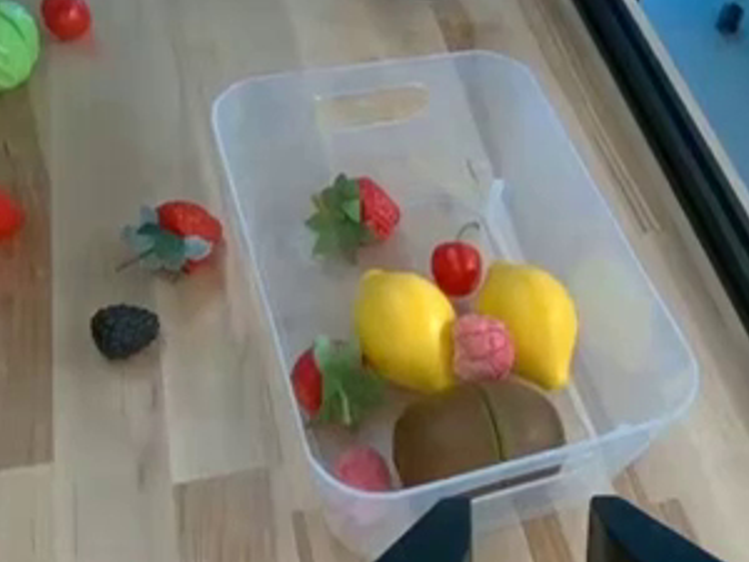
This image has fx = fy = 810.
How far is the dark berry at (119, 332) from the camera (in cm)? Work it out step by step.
True size ≈ 2.6 cm
Opposite edges: (91, 332), (158, 332)
Apparent size = 158 - 91 = 67 px
Distance from the camera = focal length * true size / apparent size = 810 * 2.6 / 67 = 31.4 cm
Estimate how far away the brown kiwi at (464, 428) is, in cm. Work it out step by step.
True size ≈ 6.4 cm
Opposite edges: (394, 448), (553, 405)
Apparent size = sqrt((553 - 394)^2 + (448 - 405)^2) = 165 px
Distance from the camera = focal length * true size / apparent size = 810 * 6.4 / 165 = 31.4 cm
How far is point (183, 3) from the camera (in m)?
0.47
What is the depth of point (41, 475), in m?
0.32
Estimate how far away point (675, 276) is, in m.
0.41
